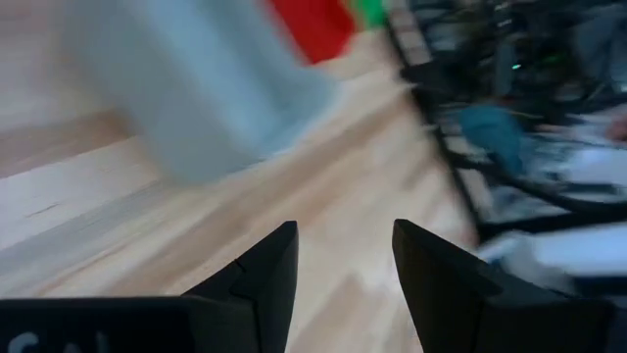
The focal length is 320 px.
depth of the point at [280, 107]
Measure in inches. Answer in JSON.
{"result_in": 14}
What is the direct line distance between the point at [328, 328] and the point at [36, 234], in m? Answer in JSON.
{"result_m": 0.30}
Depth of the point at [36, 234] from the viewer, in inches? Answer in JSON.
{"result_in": 9}
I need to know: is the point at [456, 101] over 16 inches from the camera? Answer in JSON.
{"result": true}
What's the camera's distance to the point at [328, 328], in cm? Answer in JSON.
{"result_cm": 39}
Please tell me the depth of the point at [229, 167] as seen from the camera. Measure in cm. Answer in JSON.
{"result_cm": 25}
